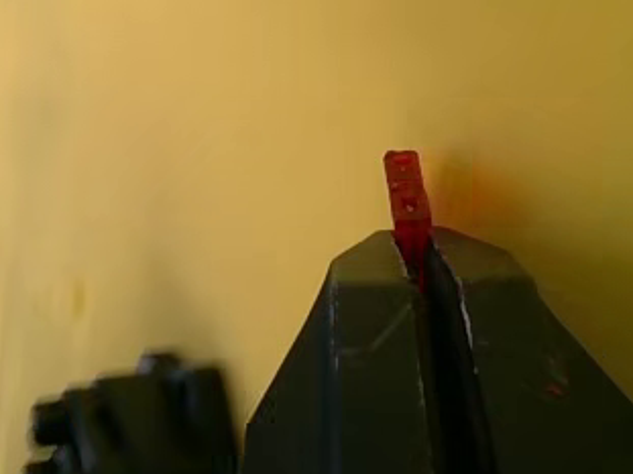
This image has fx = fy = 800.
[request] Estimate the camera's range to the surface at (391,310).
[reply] 7.6 cm
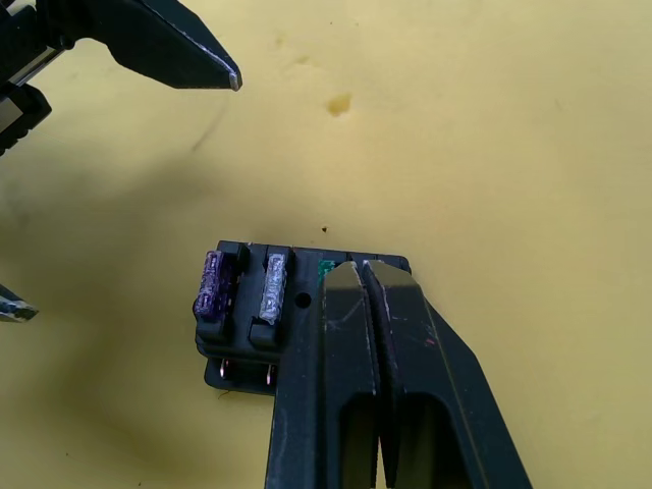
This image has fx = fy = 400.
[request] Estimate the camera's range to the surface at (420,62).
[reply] 18.6 cm
